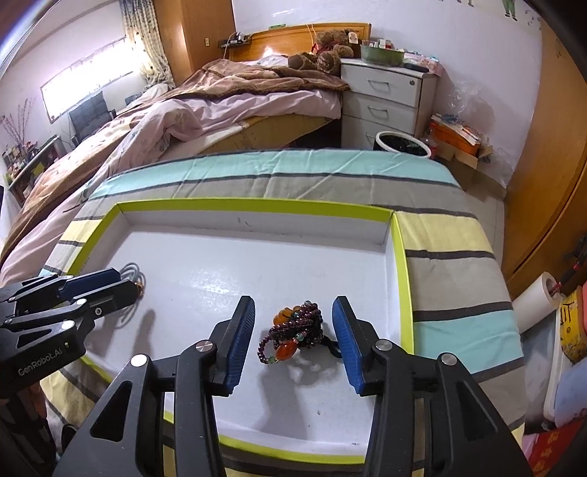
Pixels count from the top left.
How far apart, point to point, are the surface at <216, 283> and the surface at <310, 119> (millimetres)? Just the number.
948
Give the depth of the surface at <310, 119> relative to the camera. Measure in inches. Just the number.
34.9
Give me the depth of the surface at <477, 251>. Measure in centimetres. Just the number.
15.2
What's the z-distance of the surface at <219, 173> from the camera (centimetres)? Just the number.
25.3
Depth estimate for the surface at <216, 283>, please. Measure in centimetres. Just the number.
15.9
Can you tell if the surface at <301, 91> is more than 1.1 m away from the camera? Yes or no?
no
